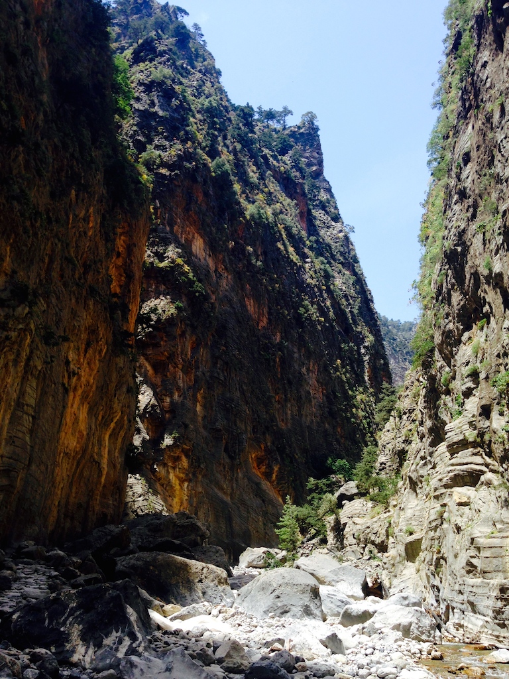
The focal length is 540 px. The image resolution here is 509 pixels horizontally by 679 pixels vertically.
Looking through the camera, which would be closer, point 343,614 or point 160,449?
point 343,614

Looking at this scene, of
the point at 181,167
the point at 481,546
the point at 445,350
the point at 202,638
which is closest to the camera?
the point at 202,638

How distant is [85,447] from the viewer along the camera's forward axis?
59.3 ft

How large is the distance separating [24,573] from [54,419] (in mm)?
5486

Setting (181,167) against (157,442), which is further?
(181,167)

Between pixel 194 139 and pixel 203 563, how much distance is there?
41.7 m

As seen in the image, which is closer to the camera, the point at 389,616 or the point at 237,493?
the point at 389,616

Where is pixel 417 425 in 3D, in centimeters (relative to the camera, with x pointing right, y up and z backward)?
(769, -406, -2573)

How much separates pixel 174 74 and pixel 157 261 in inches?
1078

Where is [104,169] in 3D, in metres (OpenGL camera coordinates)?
(-5.98, 6.77, -21.69)

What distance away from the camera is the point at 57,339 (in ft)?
48.1

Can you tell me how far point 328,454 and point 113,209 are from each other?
35169mm

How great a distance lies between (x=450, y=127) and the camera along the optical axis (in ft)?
85.6

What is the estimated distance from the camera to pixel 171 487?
30797 millimetres

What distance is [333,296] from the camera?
6844cm

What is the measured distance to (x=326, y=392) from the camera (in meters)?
55.8

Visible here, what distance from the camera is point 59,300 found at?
15.5m

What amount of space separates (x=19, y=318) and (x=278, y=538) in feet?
101

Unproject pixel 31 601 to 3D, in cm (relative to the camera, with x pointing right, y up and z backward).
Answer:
(-330, -387, -806)

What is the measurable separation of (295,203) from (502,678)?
231 feet

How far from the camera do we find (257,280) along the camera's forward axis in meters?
50.4

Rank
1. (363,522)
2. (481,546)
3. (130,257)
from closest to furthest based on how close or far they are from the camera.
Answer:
(481,546) < (130,257) < (363,522)

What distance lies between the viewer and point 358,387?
208 feet
